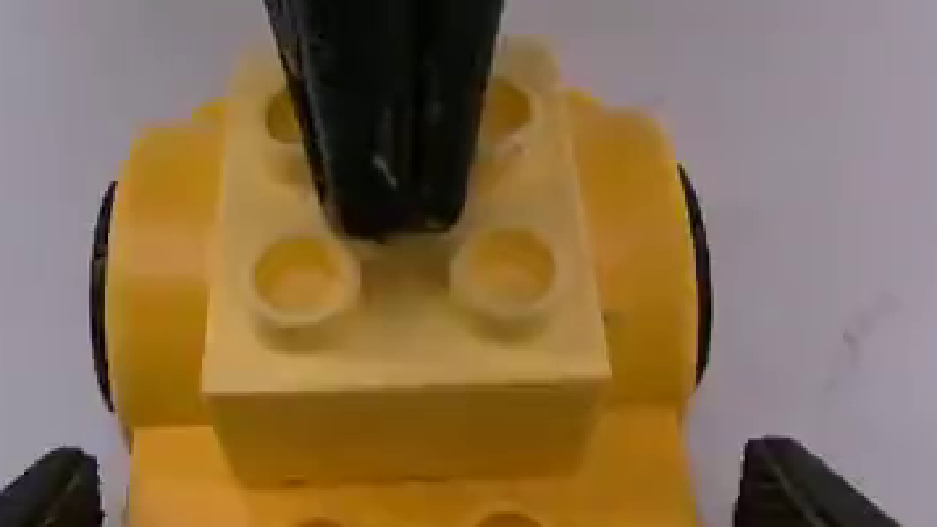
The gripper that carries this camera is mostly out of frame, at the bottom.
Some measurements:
Question: Is the pale block at pixel column 408, row 352 positioned less than 1.2 cm from the arm's fingertips? Write 1 for yes and 0 for no.
Answer: 0

